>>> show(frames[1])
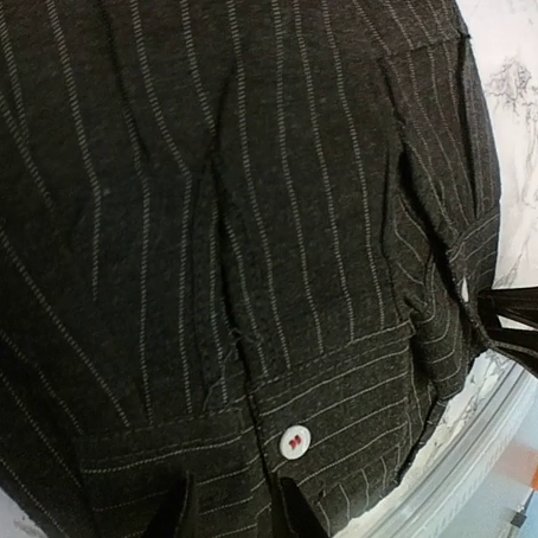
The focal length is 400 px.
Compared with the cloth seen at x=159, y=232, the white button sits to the right in the photo.
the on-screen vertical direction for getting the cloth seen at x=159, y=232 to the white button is down
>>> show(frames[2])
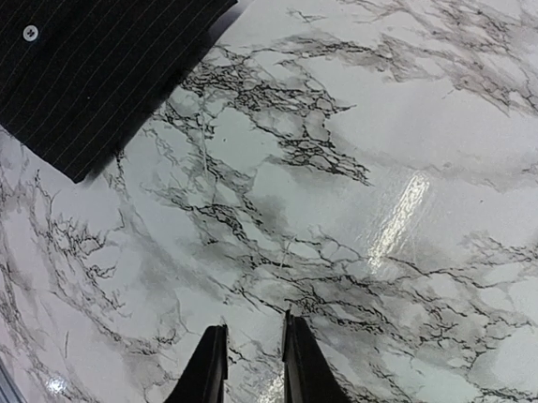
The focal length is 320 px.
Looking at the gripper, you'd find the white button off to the left in this shot.
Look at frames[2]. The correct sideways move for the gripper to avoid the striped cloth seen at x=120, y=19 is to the right.
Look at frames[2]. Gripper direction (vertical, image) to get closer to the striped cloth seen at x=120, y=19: up.
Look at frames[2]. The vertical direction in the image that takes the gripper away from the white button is down.
